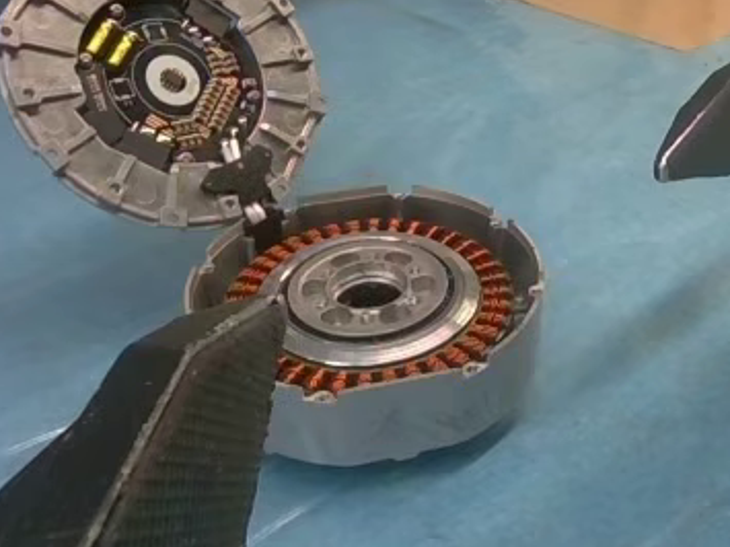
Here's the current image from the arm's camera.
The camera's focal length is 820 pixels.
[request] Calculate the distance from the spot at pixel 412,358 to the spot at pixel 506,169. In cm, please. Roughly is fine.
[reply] 15
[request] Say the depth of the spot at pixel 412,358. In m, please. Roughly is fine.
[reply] 0.20
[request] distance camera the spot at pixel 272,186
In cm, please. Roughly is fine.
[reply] 24
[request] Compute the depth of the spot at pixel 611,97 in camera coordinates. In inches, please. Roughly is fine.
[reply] 15
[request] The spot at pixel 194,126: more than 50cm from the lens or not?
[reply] no
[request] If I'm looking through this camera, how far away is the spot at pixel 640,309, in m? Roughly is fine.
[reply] 0.25
